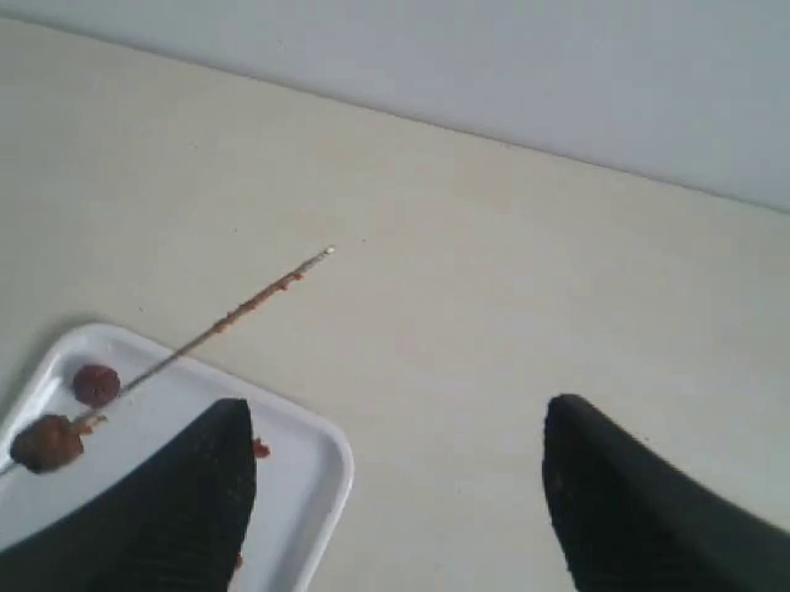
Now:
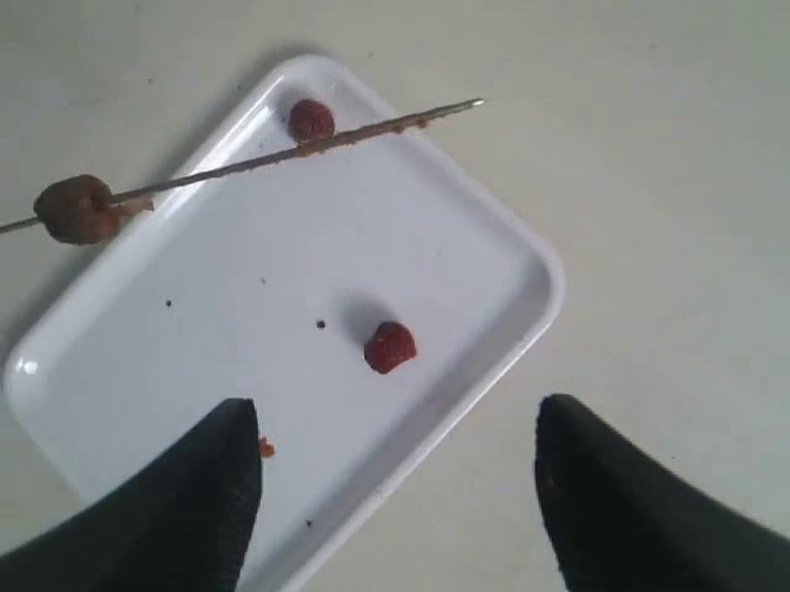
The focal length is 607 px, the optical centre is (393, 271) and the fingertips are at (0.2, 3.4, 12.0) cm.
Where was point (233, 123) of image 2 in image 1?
[24, 403]
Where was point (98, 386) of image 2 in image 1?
out of view
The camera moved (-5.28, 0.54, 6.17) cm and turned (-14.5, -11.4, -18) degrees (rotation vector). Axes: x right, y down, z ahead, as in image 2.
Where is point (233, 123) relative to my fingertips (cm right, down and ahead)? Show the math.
Same point in image 1: (24, 403)
Lens distortion: small
With the camera's turn undone = (24, 403) rotated by (14.5, 11.4, 18) degrees = (175, 153)
Disparity in x = 175 - 233 = -58 px
Pixels from centre = 175 - 393 = -218 px
Depth = (focal length * move right - pixels from centre * move ahead) / disparity = (607 * (-5.28) - (-218) * 6.17) / (-58) = (-3204.96 - (-1345.06)) / (-58) = -1859.9 / (-58) = 32.1 cm
Right of the camera = (x - centre x) * depth / focal length = (233 - 393) * 32.1 / 607 = -8.5 cm
Down from the camera = (y - centre y) * depth / focal length = (123 - 271) * 32.1 / 607 = -7.8 cm
From the fingertips = (right, down, depth) - fingertips = (-8.5, -7.8, 32.1) - (0.2, 3.4, 12.0) = (-8.7, -11.2, 20.1) cm
If I closed now, would that point be between the fingertips? no
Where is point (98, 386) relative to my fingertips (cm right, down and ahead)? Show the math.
Same point in image 1: out of view, so can't triangulate
Depth by eye: about 33.1 cm
Right of the camera: about -15.9 cm
Down from the camera: about 6.2 cm
From the fingertips = (right, down, depth) - fingertips = (-15.9, 6.2, 33.1) - (0.2, 3.4, 12.0) = (-16.1, 2.8, 21.1) cm
If I closed now, would that point be between the fingertips? no
